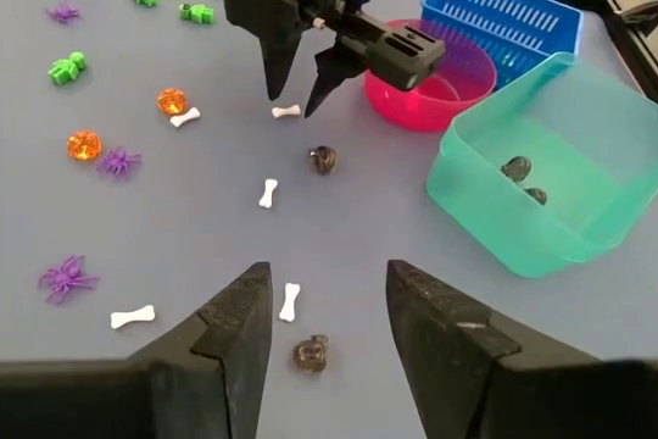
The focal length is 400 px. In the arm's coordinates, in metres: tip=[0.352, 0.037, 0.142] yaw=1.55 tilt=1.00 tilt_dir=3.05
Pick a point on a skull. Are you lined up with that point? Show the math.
Skull: pixel (311, 354)
Spot straight below the gripper: (279, 399)
Error right in the picture ≈ 0.017 m
Error up in the picture ≈ 0.022 m
Picture right, in the arm's axes = (cos(yaw), sin(yaw)) = (cos(1.55), sin(1.55)) = (0.021, 1.000)
Picture up, in the arm's axes = (-sin(yaw), cos(yaw)) = (-1.000, 0.021)
Move = error right × picture right + error up × picture up = 0.017 × (0.021, 1.000) + 0.022 × (-1.000, 0.021) = (-0.022, 0.017) m
New position = tip + move = (0.352, 0.037) + (-0.022, 0.017) = (0.330, 0.054) m
Distance to move = √((-0.022)² + 0.017²) = 0.028 m
Lined up (within 0.02 m)? 0.028 ≥ 0.02, so no
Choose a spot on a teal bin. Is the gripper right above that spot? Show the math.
Teal bin: pixel (584, 209)
Spot straight below the gripper: (279, 399)
Error right in the picture ≈ 0.258 m
Error up in the picture ≈ 0.156 m
Picture right, in the arm's axes = (cos(yaw), sin(yaw)) = (cos(1.55), sin(1.55)) = (0.021, 1.000)
Picture up, in the arm's axes = (-sin(yaw), cos(yaw)) = (-1.000, 0.021)
Move = error right × picture right + error up × picture up = 0.258 × (0.021, 1.000) + 0.156 × (-1.000, 0.021) = (-0.151, 0.261) m
New position = tip + move = (0.352, 0.037) + (-0.151, 0.261) = (0.201, 0.298) m
Distance to move = √((-0.151)² + 0.261²) = 0.302 m
Lined up (within 0.02 m)? 0.302 ≥ 0.02, so no
